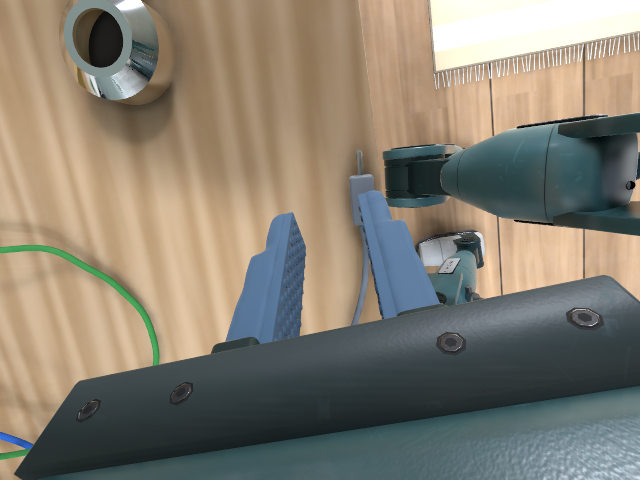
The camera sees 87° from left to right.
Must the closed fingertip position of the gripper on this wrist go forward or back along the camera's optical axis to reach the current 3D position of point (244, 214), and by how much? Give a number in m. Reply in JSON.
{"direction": "forward", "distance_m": 0.056}

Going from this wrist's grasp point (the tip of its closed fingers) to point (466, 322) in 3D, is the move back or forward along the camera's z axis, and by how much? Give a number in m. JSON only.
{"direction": "back", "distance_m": 0.093}

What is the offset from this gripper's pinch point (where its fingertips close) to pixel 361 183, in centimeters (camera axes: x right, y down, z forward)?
(1.8, -2.3, 3.5)

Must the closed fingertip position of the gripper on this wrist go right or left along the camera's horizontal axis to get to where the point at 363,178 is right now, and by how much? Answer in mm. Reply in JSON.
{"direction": "right", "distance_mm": 19}

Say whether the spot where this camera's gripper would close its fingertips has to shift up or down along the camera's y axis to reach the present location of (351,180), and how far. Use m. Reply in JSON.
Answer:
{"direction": "up", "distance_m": 0.025}

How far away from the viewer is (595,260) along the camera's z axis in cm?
102.4

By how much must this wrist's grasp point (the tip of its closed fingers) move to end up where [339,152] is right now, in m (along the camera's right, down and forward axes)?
(0.006, -0.042, 0.042)

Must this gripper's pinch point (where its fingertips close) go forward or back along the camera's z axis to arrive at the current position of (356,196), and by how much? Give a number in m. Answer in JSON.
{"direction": "forward", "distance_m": 0.037}

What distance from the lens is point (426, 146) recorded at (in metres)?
0.525

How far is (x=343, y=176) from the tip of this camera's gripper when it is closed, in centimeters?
5.4

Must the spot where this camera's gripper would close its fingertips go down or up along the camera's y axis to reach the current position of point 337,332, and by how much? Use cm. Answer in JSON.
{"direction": "down", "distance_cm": 2.6}

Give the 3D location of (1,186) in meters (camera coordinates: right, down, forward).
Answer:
(-0.208, -0.035, 0.221)

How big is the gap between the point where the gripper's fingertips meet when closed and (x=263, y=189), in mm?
68

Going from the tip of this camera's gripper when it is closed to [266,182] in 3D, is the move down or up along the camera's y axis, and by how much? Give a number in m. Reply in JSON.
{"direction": "up", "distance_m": 0.026}

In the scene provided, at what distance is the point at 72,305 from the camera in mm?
236

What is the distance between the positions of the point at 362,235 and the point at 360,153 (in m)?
0.046

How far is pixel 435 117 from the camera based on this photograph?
97.7 cm

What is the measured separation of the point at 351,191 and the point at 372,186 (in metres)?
0.012

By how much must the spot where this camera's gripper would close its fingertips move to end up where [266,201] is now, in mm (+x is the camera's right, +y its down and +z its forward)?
(-37, -15, 53)

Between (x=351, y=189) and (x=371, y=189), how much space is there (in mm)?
11
